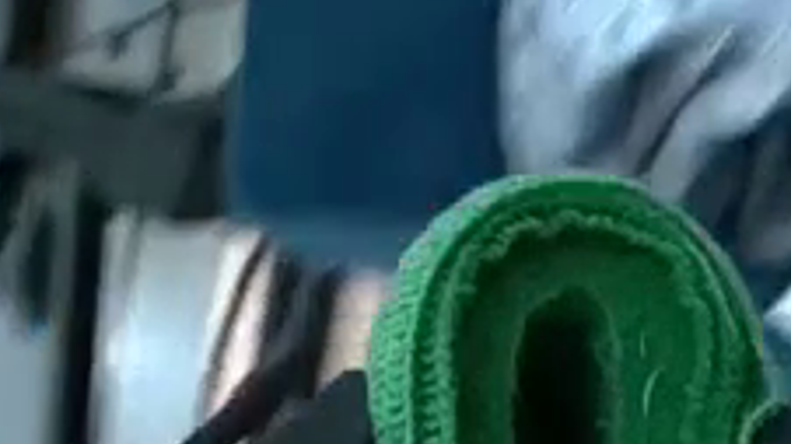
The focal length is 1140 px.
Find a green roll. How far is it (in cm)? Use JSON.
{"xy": [572, 361], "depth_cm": 10.1}
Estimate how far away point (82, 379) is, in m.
1.143
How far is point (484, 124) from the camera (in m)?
0.467
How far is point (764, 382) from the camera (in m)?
0.094
